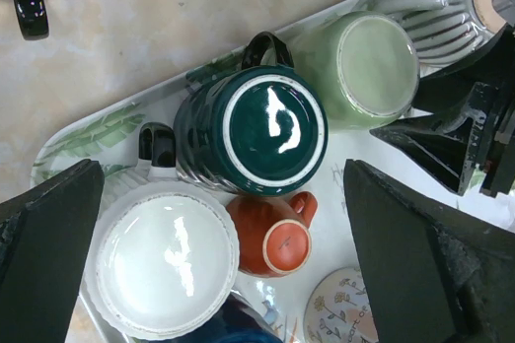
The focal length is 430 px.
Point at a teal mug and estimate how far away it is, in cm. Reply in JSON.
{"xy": [250, 123], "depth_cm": 25.7}
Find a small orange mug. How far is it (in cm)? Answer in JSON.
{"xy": [270, 220], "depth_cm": 29.6}
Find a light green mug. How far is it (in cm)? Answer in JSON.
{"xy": [354, 56], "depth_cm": 28.4}
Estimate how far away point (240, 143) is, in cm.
25.3
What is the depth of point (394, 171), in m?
0.402
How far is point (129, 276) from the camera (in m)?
0.216
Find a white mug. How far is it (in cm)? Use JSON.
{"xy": [442, 10], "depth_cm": 35.4}
